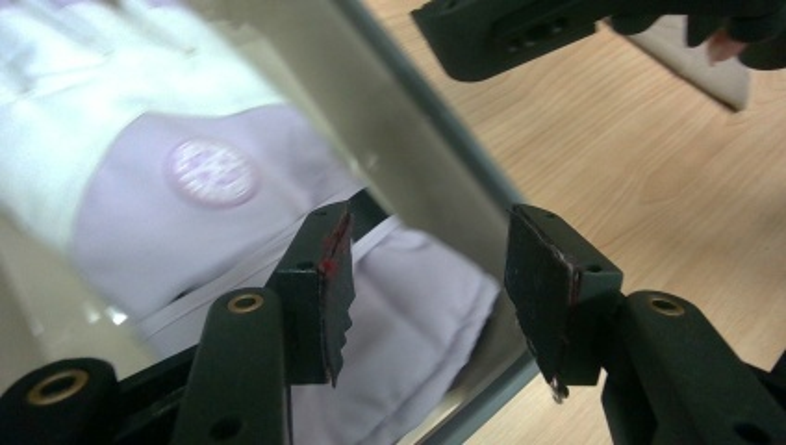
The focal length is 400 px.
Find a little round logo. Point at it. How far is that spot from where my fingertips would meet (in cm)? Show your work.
Where the fingertips would meet: at (427, 249), depth ≈ 11.4 cm
Little round logo: at (212, 169), depth ≈ 14.3 cm
Forward = object depth - fingertip depth = 14.3 - 11.4 = 2.9 cm
Right of the fingertips ≈ -7.4 cm
Down from the fingertips ≈ -2.6 cm
Total distance = sqrt(forward^2 + right^2 + down^2) = sqrt(2.9^2 + (-7.4)^2 + (-2.6)^2) = 8.4 cm
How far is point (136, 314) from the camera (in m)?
0.129
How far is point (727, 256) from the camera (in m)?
0.274
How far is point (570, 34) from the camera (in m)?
0.094
